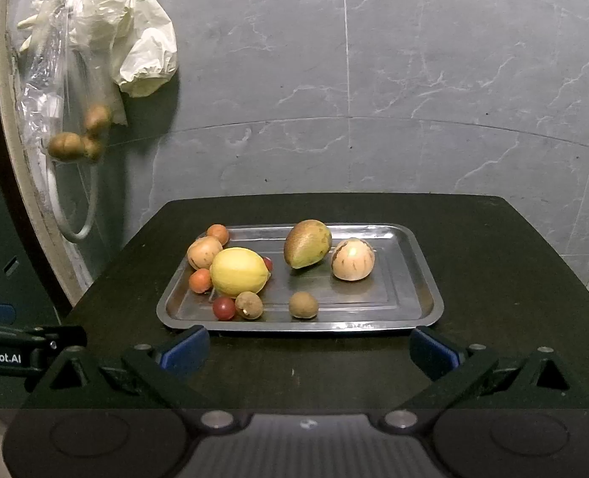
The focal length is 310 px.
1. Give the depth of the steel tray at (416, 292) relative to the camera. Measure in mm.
322
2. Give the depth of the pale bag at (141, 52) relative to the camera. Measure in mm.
412
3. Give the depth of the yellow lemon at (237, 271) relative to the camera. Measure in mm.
313
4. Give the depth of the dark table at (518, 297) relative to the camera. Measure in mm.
294
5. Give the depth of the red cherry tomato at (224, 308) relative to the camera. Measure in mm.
302
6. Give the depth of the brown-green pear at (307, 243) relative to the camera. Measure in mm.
359
